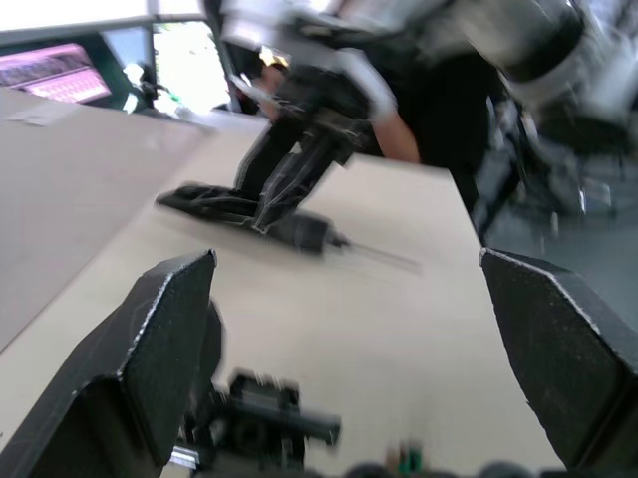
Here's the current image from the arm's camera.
**Question:** What's the z-distance of pixel (544, 270) from the camera?
(A) 0.12 metres
(B) 0.05 metres
(C) 0.03 metres
(D) 0.08 metres
**Answer:** (D) 0.08 metres

**Question:** What's the z-distance of pixel (316, 70) from the camera?
(A) 0.47 metres
(B) 0.22 metres
**Answer:** (B) 0.22 metres

**Question:** What's the z-distance of pixel (196, 277) from the camera?
(A) 0.15 metres
(B) 0.09 metres
**Answer:** (B) 0.09 metres

**Question:** What's the z-distance of pixel (396, 454) from the camera?
(A) 0.24 metres
(B) 0.47 metres
(C) 0.66 metres
(D) 0.33 metres
**Answer:** (A) 0.24 metres

**Question:** What's the z-distance of pixel (536, 320) from the camera?
(A) 0.01 metres
(B) 0.08 metres
(C) 0.03 metres
(D) 0.04 metres
**Answer:** (B) 0.08 metres

**Question:** What's the z-distance of pixel (550, 102) from the camera?
(A) 0.15 metres
(B) 0.08 metres
(C) 0.30 metres
**Answer:** (C) 0.30 metres

